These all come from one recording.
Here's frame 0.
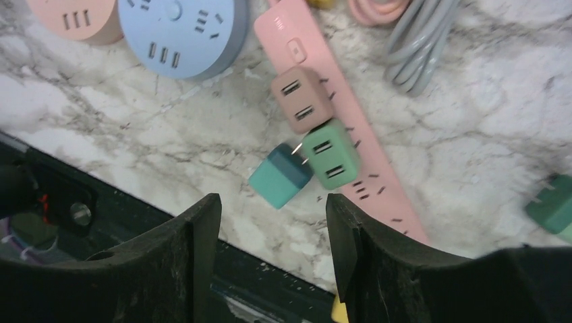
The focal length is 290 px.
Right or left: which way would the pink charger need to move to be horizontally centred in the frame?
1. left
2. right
2.
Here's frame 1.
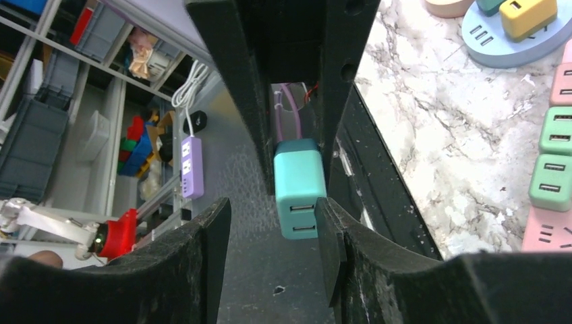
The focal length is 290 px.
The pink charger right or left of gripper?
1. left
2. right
2.
